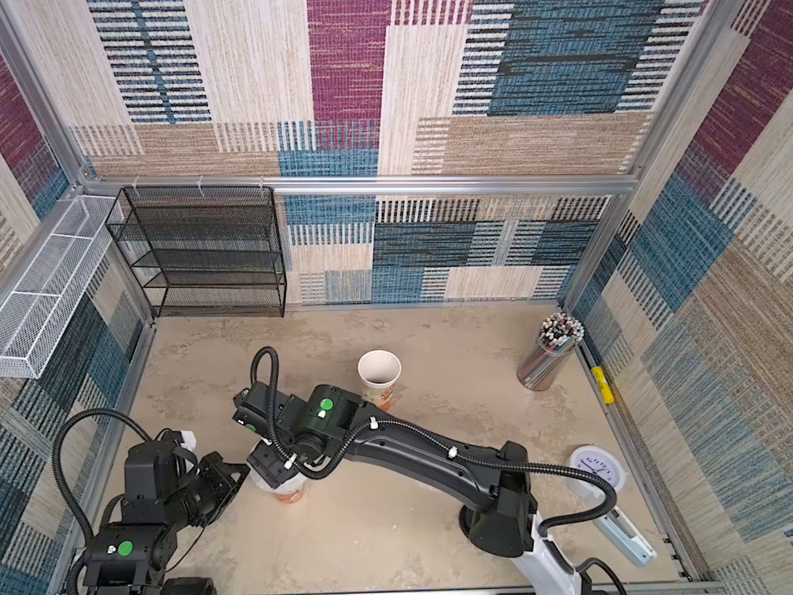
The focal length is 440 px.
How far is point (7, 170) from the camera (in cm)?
75.9
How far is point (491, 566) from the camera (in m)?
0.811
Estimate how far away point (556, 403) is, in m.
1.032
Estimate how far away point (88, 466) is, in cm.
97.4
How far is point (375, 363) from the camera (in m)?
0.909
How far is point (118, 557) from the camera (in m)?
0.481
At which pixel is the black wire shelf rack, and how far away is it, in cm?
(194, 250), 112.5 cm
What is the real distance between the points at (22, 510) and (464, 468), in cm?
78.1
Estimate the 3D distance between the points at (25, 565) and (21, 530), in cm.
6.5
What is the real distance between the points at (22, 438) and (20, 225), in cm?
38.0
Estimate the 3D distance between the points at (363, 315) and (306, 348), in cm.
19.4
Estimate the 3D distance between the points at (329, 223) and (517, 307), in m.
0.589
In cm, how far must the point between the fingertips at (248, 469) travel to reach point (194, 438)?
10.4
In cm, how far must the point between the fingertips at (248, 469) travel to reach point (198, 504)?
13.7
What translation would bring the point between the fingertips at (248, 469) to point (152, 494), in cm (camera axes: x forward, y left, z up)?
-20.5, 7.2, 2.6
